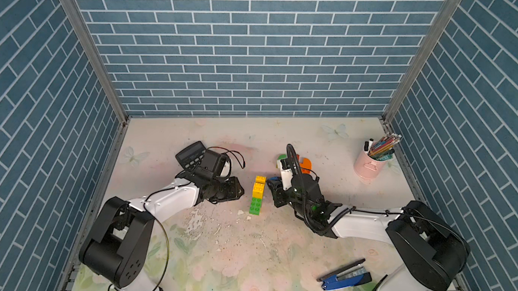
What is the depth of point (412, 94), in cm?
110.4
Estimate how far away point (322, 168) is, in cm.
106.5
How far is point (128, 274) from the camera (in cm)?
46.3
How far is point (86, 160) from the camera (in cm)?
98.7
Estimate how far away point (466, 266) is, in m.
0.843
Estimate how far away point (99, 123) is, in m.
1.092
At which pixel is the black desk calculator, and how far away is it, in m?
(184, 158), 1.058 m
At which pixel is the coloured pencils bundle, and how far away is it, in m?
(381, 149), 0.970 m
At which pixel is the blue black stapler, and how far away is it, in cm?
(345, 277), 80.1 cm
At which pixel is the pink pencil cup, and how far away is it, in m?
(368, 167), 0.983 m
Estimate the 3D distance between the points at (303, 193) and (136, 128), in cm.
81.3
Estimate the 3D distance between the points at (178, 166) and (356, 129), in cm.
77.5
